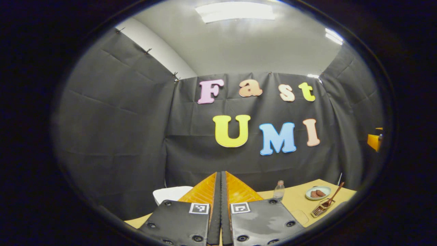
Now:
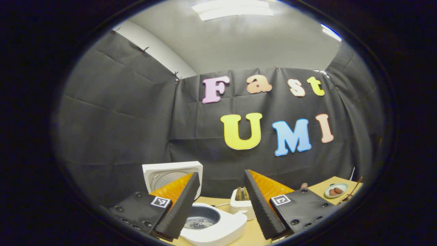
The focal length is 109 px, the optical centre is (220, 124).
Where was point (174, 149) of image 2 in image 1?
[170, 144]
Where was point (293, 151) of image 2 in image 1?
[277, 151]
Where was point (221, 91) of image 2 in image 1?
[215, 93]
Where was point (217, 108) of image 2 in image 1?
[211, 109]
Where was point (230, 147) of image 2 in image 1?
[220, 144]
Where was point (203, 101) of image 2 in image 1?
[198, 101]
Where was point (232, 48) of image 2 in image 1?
[232, 50]
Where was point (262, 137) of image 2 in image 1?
[249, 137]
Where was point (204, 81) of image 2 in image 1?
[200, 83]
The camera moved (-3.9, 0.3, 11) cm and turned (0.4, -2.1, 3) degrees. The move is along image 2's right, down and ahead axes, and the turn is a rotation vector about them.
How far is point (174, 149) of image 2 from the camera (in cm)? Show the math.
Match in image 1: (170, 144)
Lens distortion: too large to triangulate
Depth by eye ~ 93.6 cm
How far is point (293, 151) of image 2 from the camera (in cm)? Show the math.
Match in image 1: (277, 151)
Lens distortion: too large to triangulate
Depth by eye ~ 73.1 cm
